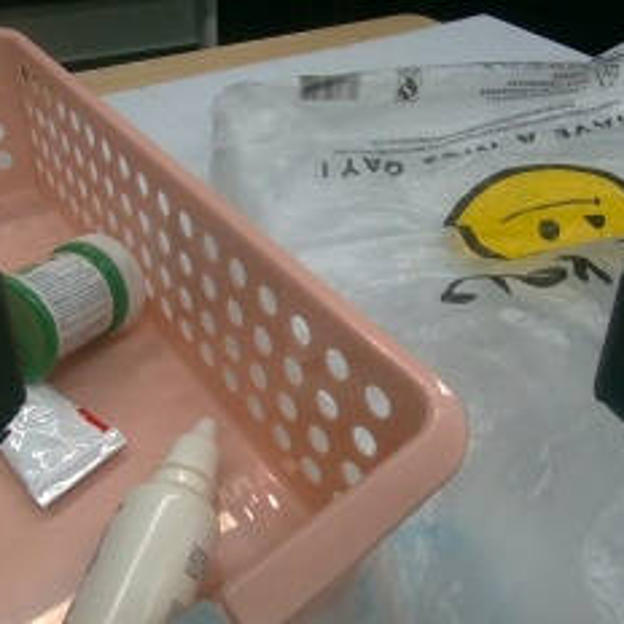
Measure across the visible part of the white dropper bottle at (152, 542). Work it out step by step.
True size ≈ 3.0 cm
Edges: (110, 522), (209, 570)
Apparent size = √((209 - 110)² + (570 - 522)²) = 110 px
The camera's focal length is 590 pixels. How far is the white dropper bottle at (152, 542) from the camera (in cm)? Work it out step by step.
Depth = focal length × true size / apparent size = 590 × 3.0 / 110 = 16.1 cm
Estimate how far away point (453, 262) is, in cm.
30.0
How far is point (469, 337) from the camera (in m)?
0.262
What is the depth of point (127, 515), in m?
0.160
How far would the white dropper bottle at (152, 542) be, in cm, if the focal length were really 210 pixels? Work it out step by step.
Depth = focal length × true size / apparent size = 210 × 3.0 / 110 = 5.7 cm
